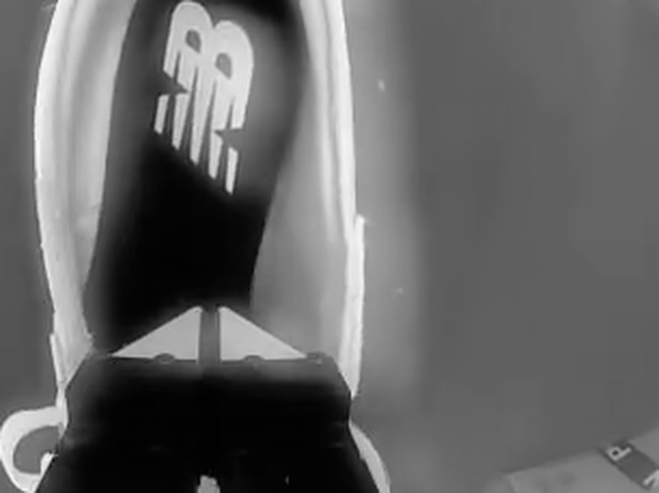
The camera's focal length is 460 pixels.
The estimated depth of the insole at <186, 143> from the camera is 13.4 cm.
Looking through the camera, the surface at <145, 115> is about 12.7 cm away.
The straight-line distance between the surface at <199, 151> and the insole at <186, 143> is 0.5 cm.
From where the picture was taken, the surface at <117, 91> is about 12.0 cm away.
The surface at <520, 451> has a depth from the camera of 30.0 cm.
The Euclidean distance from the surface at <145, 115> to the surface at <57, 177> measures 4.4 cm.
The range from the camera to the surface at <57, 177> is 9.2 cm.
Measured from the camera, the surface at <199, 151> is 13.7 cm away.
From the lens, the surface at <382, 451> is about 25.7 cm away.
